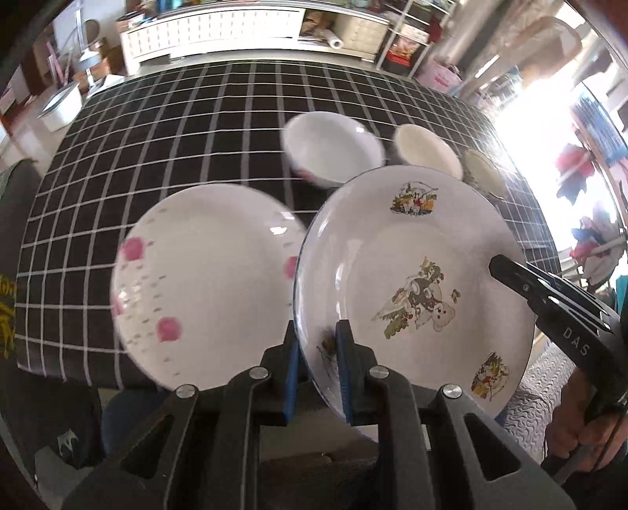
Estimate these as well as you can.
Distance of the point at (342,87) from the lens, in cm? ~38.4 centimeters
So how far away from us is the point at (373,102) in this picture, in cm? ~38.6 centimeters
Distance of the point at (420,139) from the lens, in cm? ~30.4 centimeters
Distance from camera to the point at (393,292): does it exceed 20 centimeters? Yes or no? no
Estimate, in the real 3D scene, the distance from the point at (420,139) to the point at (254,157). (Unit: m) ~0.243 meters
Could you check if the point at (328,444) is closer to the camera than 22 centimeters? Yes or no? no
